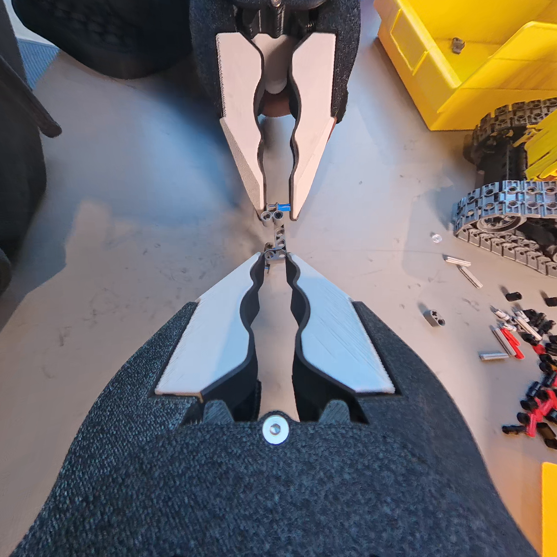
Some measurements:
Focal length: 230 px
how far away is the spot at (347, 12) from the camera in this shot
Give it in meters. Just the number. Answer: 0.129
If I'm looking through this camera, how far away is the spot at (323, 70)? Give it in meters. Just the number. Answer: 0.135
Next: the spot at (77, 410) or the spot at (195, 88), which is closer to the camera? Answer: spot at (77, 410)
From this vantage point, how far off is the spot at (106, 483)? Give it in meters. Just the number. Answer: 0.044
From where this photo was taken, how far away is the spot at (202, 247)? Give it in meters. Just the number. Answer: 0.188
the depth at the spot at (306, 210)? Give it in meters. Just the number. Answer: 0.216
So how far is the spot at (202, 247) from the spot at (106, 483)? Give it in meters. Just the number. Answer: 0.161
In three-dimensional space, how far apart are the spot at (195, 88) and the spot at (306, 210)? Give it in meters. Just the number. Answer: 0.181
